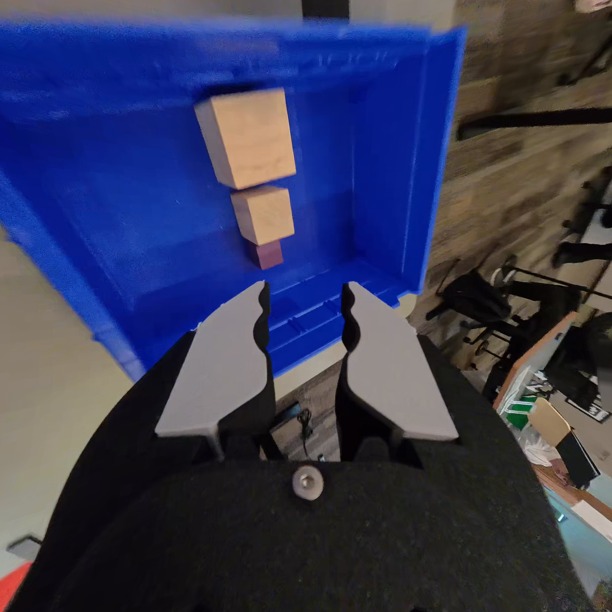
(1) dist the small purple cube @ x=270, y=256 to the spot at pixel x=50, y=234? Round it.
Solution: About 6 inches
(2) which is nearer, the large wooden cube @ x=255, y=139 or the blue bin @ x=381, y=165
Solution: The large wooden cube
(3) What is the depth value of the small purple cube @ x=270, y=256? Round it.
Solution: About 10 inches
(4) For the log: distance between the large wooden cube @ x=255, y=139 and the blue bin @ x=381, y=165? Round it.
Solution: About 5 inches
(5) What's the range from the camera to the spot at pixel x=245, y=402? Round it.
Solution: About 3 inches
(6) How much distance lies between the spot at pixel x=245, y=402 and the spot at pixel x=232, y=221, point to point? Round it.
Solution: About 8 inches
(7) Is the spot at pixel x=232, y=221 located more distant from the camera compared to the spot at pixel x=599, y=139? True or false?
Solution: False
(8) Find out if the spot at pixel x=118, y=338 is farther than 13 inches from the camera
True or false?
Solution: False
